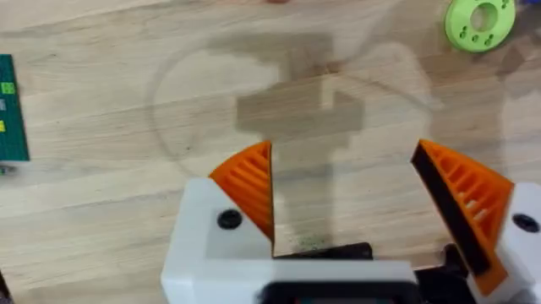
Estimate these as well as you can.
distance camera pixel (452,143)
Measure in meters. It's roughly 0.469 m from the lens.
